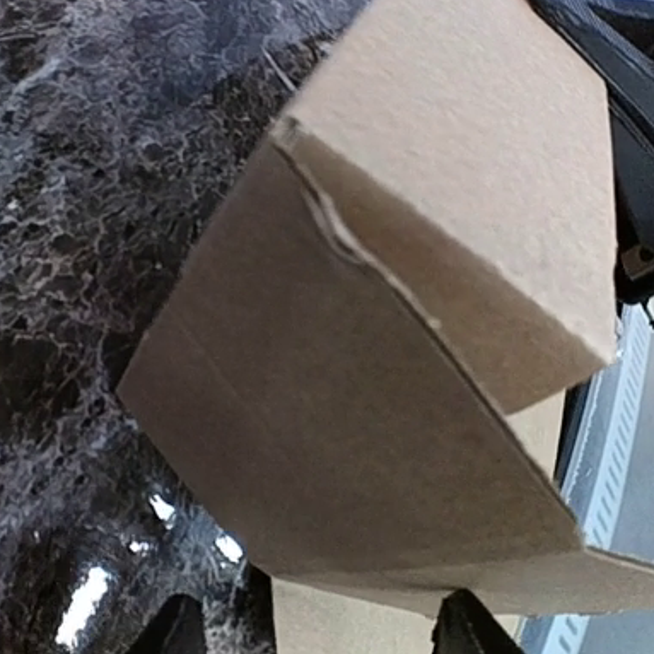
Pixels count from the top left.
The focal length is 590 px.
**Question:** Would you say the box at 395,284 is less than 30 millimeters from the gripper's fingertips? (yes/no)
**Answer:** No.

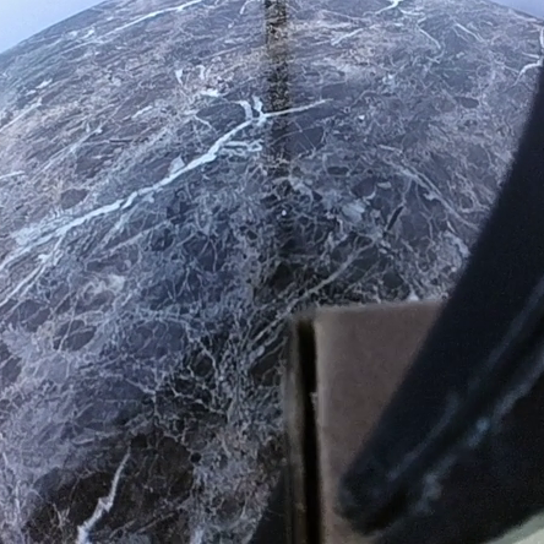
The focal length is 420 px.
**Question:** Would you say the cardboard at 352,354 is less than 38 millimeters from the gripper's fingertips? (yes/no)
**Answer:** No.

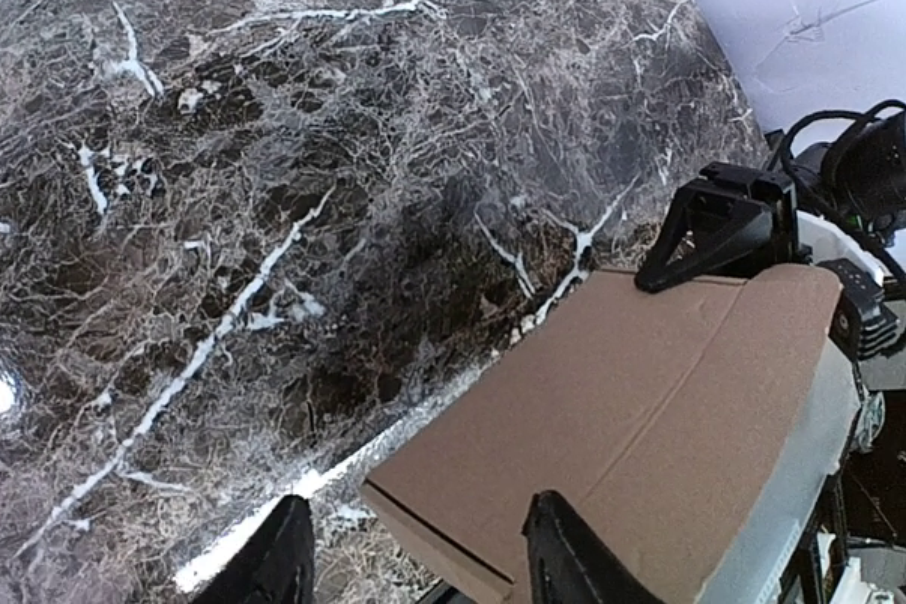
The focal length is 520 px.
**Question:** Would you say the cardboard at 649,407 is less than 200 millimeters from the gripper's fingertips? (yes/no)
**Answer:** Yes.

